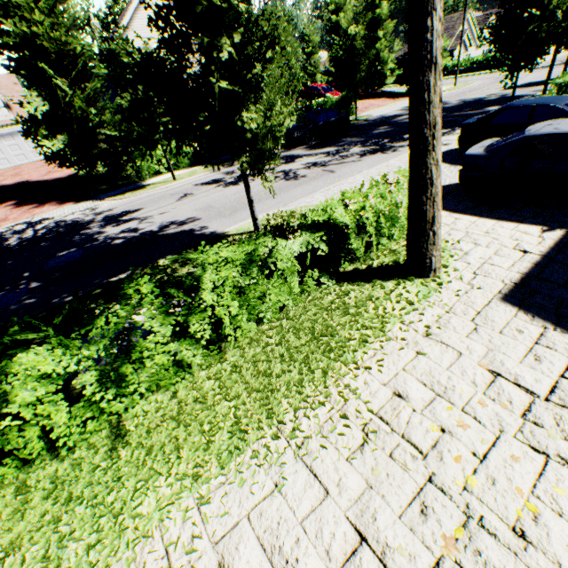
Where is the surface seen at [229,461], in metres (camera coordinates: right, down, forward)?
(-0.63, 2.05, 3.29)

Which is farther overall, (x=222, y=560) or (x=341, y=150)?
(x=341, y=150)

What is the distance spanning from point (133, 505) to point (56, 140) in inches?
769

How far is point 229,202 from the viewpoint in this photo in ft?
37.1

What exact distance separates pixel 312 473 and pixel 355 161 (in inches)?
510

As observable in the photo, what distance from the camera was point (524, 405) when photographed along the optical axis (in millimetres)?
3232

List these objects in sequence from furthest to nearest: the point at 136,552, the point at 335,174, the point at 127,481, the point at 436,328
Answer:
the point at 335,174 → the point at 436,328 → the point at 127,481 → the point at 136,552

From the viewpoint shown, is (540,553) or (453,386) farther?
(453,386)

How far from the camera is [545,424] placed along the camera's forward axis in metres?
3.04

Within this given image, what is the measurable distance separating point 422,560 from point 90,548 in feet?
10.4

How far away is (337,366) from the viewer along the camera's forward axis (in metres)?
4.08

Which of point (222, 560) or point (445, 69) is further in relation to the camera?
point (445, 69)

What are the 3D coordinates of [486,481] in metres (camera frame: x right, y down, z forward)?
(1.95, 1.90, 2.73)

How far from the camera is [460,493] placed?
270 cm

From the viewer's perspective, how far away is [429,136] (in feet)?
13.6

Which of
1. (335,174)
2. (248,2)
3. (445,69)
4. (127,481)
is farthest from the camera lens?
(445,69)

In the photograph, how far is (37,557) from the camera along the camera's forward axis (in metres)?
2.87

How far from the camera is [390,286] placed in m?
5.37

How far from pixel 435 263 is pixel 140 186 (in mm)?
16639

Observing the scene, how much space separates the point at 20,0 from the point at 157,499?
1965 cm

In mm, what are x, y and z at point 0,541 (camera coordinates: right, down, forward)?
(-2999, 2727, 3004)

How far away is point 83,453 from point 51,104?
18316 mm

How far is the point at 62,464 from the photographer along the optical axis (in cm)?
358
